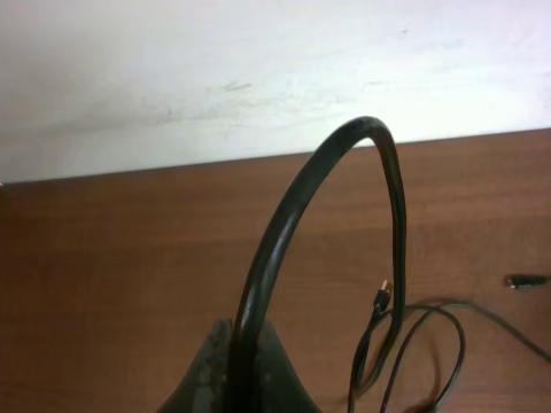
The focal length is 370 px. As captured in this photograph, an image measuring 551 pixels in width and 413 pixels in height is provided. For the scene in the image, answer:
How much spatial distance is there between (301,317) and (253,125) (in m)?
0.30

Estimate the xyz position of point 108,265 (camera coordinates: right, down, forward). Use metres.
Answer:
(-0.280, 0.099, 0.606)

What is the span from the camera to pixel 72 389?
1.712 feet

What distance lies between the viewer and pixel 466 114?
1.941 feet

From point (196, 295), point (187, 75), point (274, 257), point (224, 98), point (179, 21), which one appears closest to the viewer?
point (274, 257)

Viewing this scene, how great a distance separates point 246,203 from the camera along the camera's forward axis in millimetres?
629

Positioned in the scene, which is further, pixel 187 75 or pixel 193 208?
pixel 193 208

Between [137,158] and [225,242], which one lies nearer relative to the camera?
[225,242]

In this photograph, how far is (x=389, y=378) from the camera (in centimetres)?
49.1

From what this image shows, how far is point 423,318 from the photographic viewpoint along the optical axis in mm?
520

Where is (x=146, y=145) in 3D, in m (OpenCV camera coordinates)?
(-0.222, -0.105, 0.624)

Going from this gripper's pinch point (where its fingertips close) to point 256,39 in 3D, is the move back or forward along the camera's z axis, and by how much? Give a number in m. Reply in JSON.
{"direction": "forward", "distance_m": 0.351}

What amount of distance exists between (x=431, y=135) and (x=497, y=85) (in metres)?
0.12

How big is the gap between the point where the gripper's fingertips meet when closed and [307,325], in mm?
460

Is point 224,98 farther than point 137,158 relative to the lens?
No

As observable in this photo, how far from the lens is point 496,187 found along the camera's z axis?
0.59 metres

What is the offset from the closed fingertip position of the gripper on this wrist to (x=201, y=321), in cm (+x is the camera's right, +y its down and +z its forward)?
(-10.3, 13.8, 45.3)

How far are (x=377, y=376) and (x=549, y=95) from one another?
470 millimetres

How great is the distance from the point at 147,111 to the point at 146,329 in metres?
0.33

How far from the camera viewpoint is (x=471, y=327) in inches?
20.04

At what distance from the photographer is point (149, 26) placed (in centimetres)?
42.0

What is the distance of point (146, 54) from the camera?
17.91 inches

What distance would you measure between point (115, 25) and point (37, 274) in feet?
1.45

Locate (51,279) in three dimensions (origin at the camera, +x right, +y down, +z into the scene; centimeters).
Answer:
(-38.2, 12.4, 60.5)

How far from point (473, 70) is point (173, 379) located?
0.59 metres

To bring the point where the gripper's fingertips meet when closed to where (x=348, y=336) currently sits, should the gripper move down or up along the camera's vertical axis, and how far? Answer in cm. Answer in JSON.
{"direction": "down", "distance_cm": 14.5}

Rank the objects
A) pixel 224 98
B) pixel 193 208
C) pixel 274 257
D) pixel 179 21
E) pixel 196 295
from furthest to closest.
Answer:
pixel 193 208, pixel 196 295, pixel 224 98, pixel 179 21, pixel 274 257
